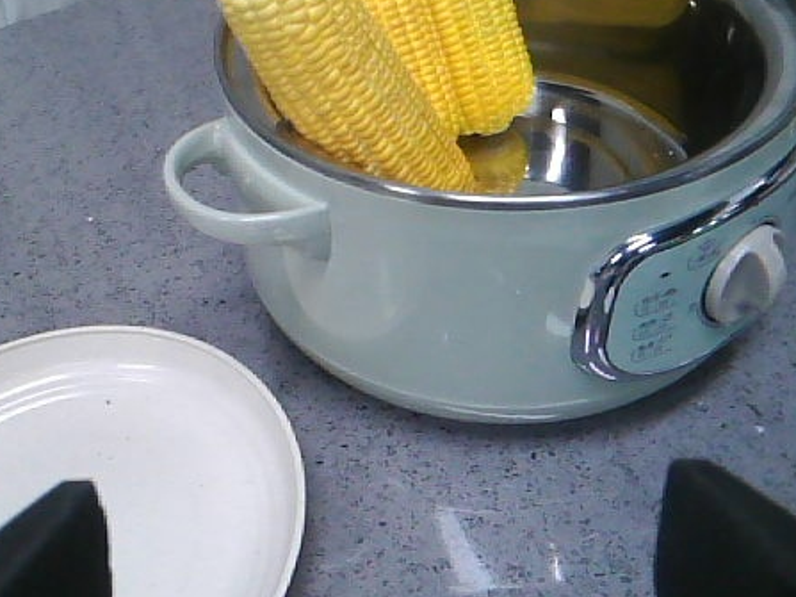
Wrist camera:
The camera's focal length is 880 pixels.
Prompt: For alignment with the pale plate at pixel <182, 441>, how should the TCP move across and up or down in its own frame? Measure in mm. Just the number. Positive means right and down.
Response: [-83, 121]

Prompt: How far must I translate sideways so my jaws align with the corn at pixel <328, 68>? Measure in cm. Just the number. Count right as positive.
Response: -1.5

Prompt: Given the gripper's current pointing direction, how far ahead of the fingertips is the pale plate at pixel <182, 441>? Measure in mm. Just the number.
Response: 232

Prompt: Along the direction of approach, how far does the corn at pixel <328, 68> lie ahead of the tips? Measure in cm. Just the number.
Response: 21.0

